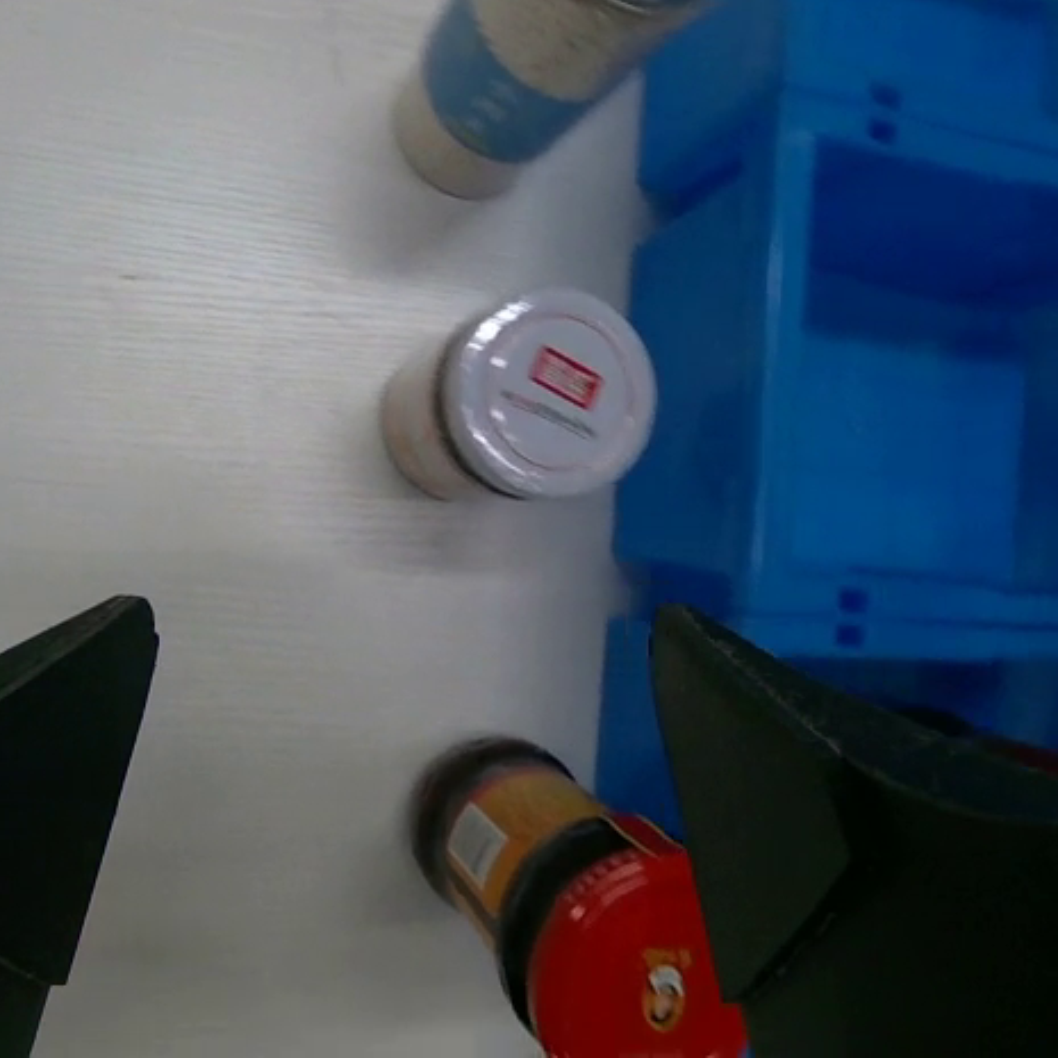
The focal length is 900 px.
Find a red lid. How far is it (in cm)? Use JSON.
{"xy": [620, 977], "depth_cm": 21.7}
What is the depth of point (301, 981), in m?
0.33
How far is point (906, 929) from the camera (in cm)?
6.8
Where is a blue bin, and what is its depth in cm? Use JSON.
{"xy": [904, 324], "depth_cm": 39.8}
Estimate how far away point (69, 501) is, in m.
0.31
